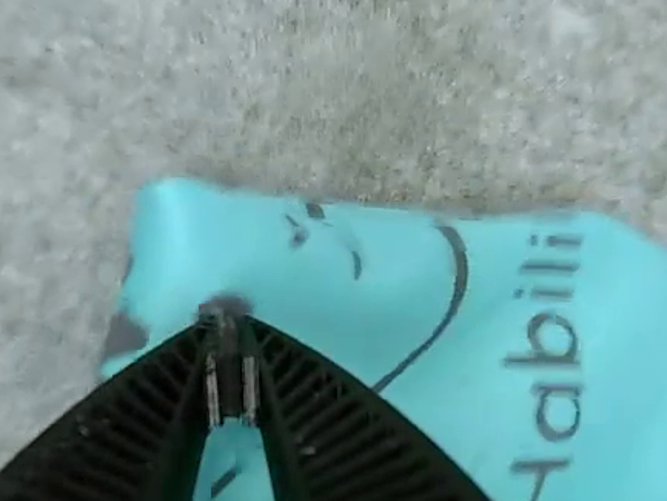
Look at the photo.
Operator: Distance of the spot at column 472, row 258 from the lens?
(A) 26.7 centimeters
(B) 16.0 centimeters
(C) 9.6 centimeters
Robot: (B)
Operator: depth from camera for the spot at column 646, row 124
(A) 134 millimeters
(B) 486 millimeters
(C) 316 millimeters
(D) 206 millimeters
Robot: (D)
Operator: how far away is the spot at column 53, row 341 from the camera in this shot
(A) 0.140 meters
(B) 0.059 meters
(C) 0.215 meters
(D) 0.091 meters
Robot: (A)
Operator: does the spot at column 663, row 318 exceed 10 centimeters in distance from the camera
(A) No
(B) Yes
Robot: (B)
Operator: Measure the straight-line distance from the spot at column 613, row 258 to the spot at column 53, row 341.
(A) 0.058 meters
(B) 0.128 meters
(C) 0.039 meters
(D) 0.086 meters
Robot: (B)
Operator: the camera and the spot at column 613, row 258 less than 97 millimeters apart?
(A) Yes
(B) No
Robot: (B)
